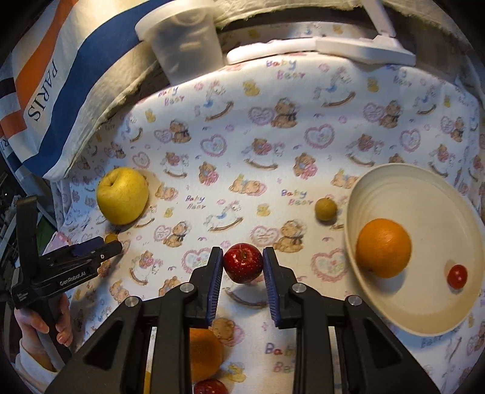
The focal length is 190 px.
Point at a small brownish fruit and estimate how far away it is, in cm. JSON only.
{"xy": [326, 209], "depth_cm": 16.8}
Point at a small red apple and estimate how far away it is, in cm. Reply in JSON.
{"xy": [243, 262], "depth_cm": 11.3}
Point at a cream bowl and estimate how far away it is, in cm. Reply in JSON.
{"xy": [379, 181], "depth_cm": 17.0}
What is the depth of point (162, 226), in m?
0.233
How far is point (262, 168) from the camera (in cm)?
23.8
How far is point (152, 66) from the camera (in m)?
0.180
